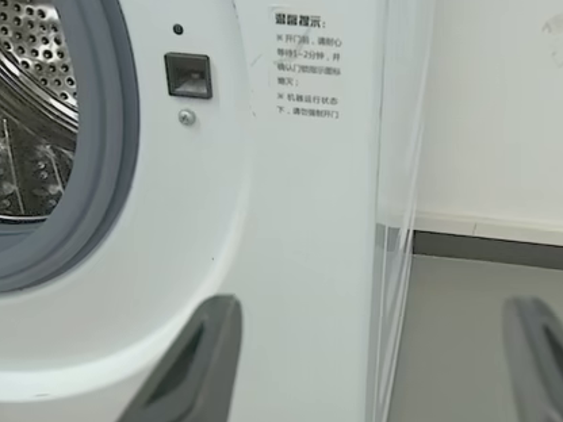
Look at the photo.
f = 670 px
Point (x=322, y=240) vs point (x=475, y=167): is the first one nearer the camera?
yes

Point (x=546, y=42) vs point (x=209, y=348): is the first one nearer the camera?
no

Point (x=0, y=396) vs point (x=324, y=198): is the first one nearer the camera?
no

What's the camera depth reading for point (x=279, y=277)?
The depth is 15.0 in.

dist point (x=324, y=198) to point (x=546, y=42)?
Straight line: 24.3 in.

